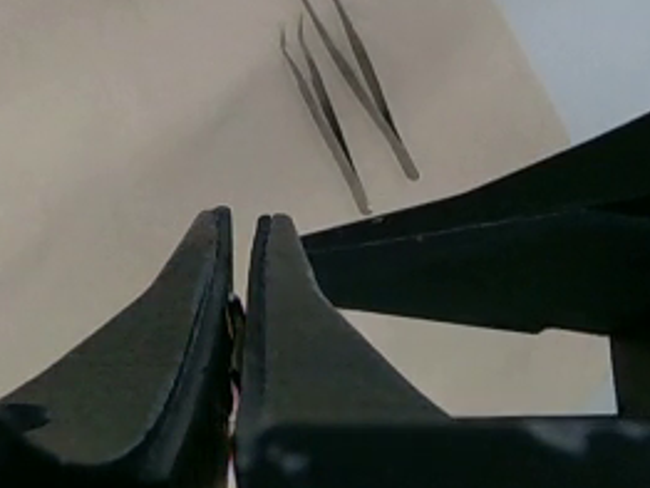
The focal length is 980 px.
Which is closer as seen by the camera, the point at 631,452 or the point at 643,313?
the point at 631,452

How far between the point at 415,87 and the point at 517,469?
55.0cm

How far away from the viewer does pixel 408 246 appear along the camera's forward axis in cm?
17.6

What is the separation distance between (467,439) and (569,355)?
2.083ft

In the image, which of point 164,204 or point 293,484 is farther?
point 164,204

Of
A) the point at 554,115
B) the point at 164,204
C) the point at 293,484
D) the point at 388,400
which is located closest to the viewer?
the point at 293,484

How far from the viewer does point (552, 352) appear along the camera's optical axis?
0.637m

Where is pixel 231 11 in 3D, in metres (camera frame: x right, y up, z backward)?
(-0.049, 0.123, -0.504)

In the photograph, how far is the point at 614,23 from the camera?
669 mm

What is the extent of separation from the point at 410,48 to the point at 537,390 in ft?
0.752

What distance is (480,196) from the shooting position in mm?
172

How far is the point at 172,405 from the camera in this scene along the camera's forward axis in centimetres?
7.9

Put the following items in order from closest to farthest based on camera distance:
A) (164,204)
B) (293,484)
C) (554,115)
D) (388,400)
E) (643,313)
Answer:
(293,484) < (388,400) < (643,313) < (164,204) < (554,115)

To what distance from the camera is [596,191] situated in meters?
0.162

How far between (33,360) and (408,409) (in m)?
0.400

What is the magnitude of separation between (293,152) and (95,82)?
117mm

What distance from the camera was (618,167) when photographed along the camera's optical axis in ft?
0.532

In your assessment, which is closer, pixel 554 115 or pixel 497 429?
pixel 497 429

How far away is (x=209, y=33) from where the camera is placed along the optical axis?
0.497 m

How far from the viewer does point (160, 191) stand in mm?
485

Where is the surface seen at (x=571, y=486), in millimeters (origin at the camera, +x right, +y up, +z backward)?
(8, -8, -33)

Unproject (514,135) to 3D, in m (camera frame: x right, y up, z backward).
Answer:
(0.119, 0.069, -0.616)

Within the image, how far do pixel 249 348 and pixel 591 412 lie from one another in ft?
1.970
